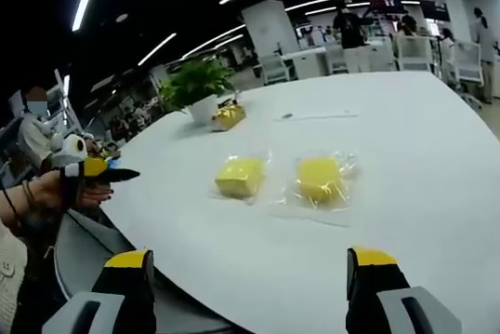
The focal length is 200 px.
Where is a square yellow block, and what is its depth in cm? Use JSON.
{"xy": [239, 176], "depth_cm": 38.6}
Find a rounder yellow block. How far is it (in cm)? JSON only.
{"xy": [320, 179], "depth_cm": 30.4}
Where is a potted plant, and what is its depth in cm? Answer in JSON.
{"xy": [196, 86], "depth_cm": 82.2}
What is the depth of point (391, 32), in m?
1.925
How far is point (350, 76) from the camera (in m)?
0.875
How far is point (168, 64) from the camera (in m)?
5.319
